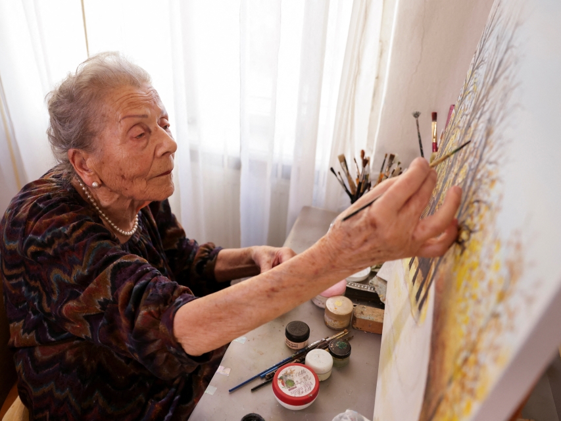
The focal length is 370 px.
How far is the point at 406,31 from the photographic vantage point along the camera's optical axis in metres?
1.15

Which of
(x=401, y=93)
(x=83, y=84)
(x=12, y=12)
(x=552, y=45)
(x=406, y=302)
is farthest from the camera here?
(x=12, y=12)

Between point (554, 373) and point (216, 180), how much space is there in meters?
1.38

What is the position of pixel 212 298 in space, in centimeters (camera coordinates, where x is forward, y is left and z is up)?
(66, 12, -16)

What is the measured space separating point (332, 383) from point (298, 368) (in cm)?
8

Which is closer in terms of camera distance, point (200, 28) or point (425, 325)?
point (425, 325)

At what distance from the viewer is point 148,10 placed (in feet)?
4.72

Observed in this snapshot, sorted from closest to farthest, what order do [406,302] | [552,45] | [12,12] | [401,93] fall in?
[552,45], [406,302], [401,93], [12,12]

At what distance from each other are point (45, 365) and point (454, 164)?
100 centimetres

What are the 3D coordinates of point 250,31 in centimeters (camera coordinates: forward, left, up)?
(132, 11, 64)

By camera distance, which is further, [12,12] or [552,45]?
[12,12]

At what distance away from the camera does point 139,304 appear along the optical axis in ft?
2.34

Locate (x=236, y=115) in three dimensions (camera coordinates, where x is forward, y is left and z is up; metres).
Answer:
(1.54, 0.18, 0.39)

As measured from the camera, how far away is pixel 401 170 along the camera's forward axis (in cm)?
121

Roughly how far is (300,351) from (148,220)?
63 cm

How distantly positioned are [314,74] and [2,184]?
6.83 feet

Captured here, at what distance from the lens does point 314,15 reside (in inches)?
48.1

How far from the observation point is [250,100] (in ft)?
4.76

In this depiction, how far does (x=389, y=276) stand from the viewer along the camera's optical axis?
1.02m

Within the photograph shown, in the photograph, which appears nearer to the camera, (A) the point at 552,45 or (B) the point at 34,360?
(A) the point at 552,45

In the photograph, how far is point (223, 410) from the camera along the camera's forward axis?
74 centimetres

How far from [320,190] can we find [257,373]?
89cm

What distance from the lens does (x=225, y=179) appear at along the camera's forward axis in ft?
5.50
